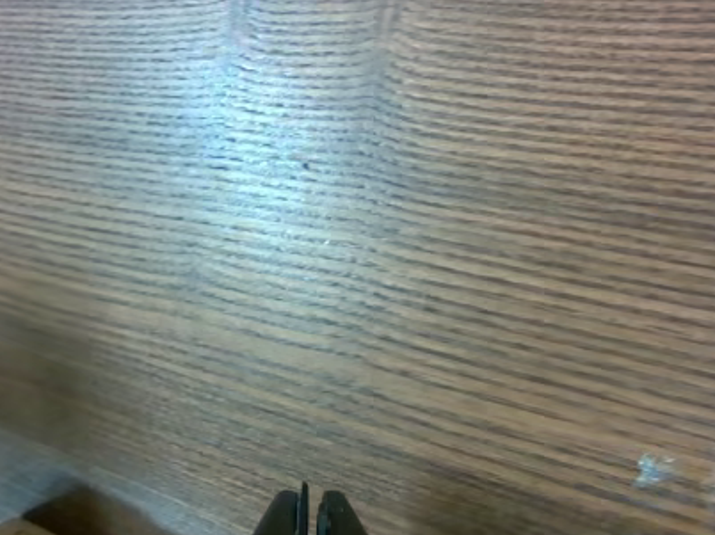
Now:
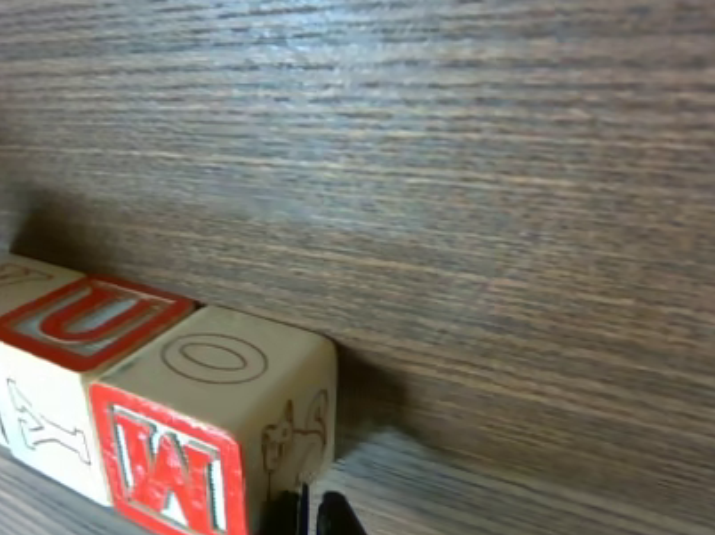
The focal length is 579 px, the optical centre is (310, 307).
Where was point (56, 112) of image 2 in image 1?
[100, 441]
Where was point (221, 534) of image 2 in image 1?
out of view
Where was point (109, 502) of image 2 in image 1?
out of view
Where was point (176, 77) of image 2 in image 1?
[201, 457]
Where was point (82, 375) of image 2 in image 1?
out of view
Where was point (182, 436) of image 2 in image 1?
out of view
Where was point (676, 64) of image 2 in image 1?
out of view
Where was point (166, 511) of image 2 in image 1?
out of view
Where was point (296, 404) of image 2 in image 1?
out of view
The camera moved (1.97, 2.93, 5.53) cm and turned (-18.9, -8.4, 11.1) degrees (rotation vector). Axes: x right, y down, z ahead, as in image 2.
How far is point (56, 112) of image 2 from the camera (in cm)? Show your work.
In image 1: (100, 441)
Lens distortion: small
With the camera's turn undone = (100, 441) rotated by (18.9, 8.4, -11.1) degrees = (206, 274)
Parallax in y = 274 − 112 = 162 px
Pixels from centre = 274 − 307 = -33 px
Depth = (focal length × move down − pixels from centre × move ahead) / parallax = (579 × 2.93 − (-33) × 5.53) / 162 = (1696.47 − (-182.49)) / 162 = 1878.96 / 162 = 11.6 cm
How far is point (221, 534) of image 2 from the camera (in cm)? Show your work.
In image 1: out of view, so can't triangulate
Depth by eye ≈ 9.1 cm
